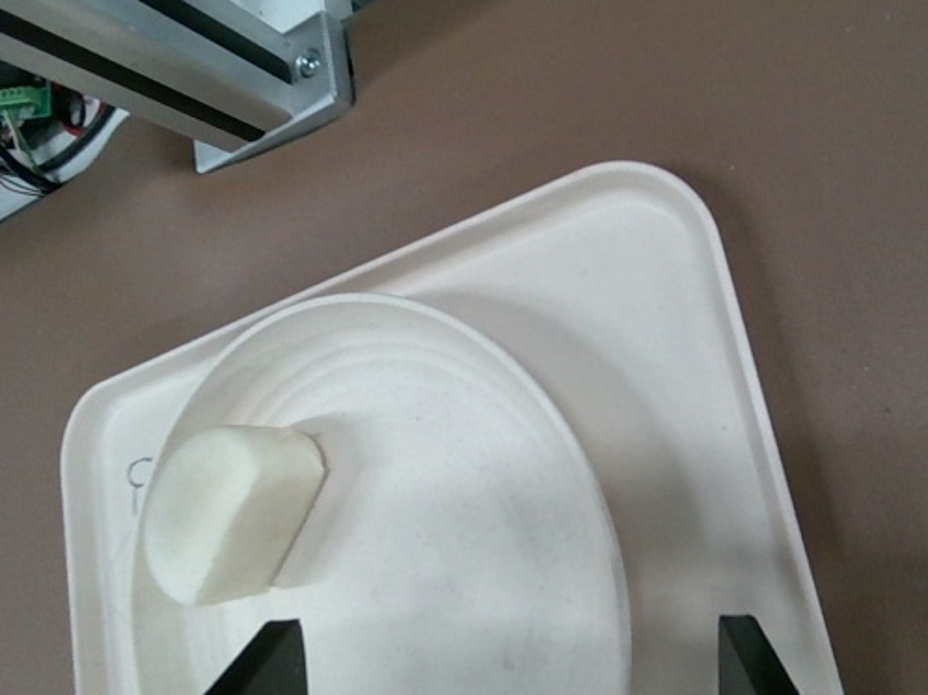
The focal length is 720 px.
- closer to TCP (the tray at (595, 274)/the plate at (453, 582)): plate
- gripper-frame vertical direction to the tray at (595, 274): up
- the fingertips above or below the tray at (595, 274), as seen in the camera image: below
